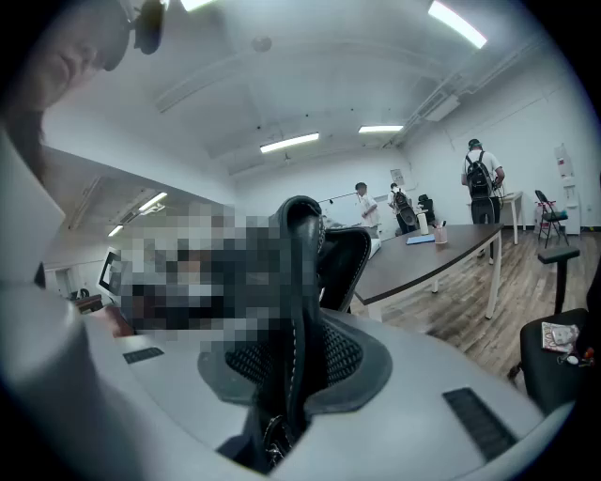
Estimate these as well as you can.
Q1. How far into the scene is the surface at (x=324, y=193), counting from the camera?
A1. From the viewpoint of this photo, the surface at (x=324, y=193) is 4.15 m away.

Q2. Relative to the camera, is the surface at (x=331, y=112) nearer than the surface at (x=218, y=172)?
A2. yes

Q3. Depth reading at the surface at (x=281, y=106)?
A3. The distance between the camera and the surface at (x=281, y=106) comes out to 2.24 m.

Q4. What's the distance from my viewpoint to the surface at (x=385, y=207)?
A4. In camera coordinates, the surface at (x=385, y=207) has a depth of 4.18 m.

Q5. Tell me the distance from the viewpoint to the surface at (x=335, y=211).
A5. The distance between the camera and the surface at (x=335, y=211) comes out to 4.04 m.

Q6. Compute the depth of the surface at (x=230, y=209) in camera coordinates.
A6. From the viewpoint of this photo, the surface at (x=230, y=209) is 3.71 m away.

